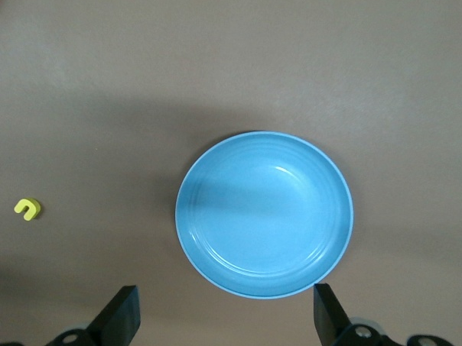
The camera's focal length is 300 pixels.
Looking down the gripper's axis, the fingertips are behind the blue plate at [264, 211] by 0.184 m.
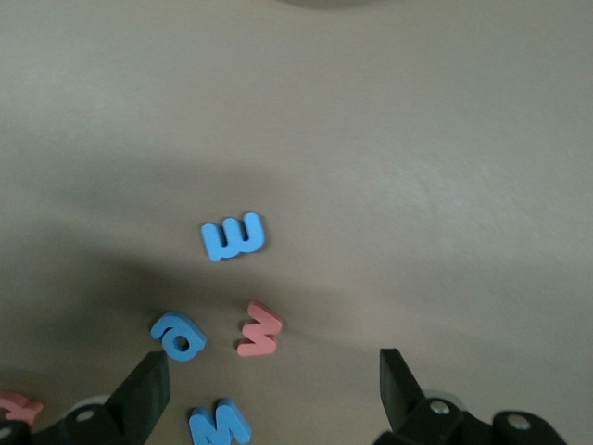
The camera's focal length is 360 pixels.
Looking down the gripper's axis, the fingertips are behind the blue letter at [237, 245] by 0.066 m.
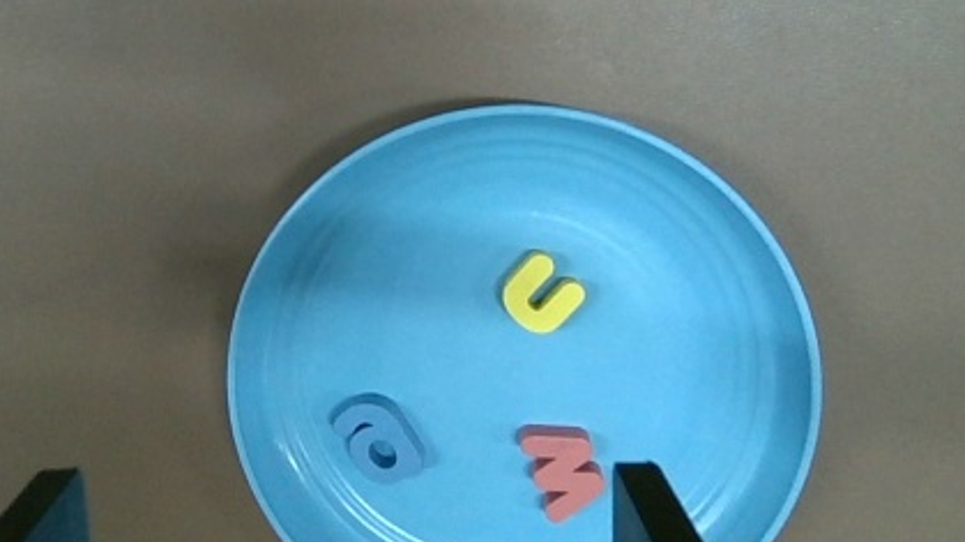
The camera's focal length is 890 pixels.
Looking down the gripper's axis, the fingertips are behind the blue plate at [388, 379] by 0.154 m.
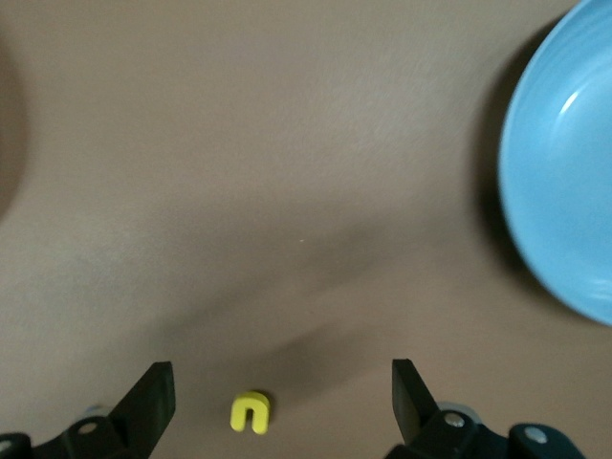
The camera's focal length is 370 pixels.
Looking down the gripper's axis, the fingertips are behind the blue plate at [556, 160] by 0.059 m.
